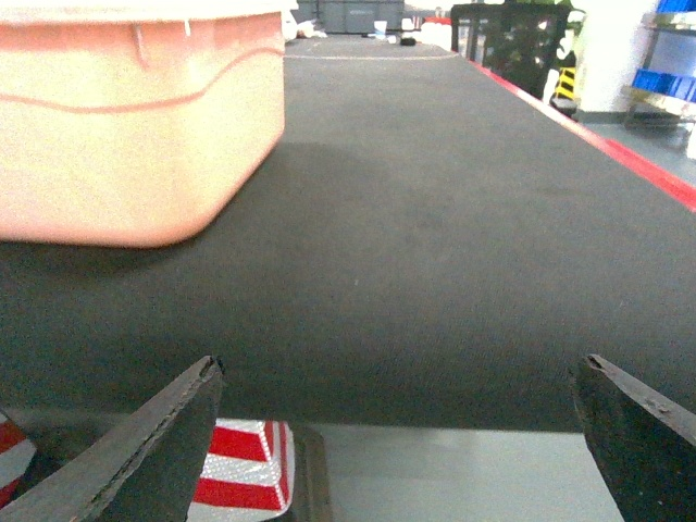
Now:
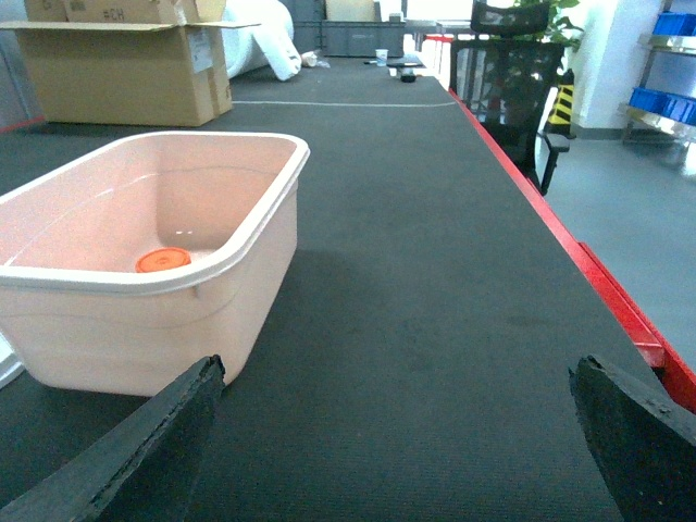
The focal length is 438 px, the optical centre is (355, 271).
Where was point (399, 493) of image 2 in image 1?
[410, 331]
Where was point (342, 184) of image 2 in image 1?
[337, 103]
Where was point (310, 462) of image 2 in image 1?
[291, 304]
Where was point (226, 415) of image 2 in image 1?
[187, 263]
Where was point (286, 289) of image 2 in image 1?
[271, 169]
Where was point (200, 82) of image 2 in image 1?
hidden
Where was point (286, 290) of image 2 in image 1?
[271, 169]
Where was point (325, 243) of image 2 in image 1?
[318, 139]
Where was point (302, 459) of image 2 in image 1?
[281, 300]
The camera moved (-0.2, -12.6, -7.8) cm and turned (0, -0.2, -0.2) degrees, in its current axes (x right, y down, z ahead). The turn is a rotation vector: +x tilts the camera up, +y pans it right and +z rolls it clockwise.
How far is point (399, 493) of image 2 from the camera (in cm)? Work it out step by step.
In image 1: (410, 331)
Lens distortion: small
Without the rotation = (410, 331) rotated by (0, 0.2, 0.2) degrees = (411, 331)
Shift in y = 331 − 493 = -162 px
Pixels from centre = 331 − 271 = 60 px
Depth = (focal length × move down − pixels from centre × move ahead) ÷ shift = (438 × (-12.6) − 60 × (-7.8)) ÷ (-162) = (-5518.8 − (-468)) ÷ (-162) = -5050.8 ÷ (-162) = 31.2 cm
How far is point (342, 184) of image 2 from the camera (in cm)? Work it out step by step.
In image 1: (337, 103)
Lens distortion: small
Without the rotation = (337, 103) rotated by (0, 0.2, 0.2) degrees = (339, 103)
Shift in y = 103 − 184 = -81 px
Pixels from centre = 103 − 271 = -168 px
Depth = (focal length × move down − pixels from centre × move ahead) ÷ shift = (438 × (-12.6) − (-168) × (-7.8)) ÷ (-81) = (-5518.8 − 1310.4) ÷ (-81) = -6829.2 ÷ (-81) = 84.3 cm
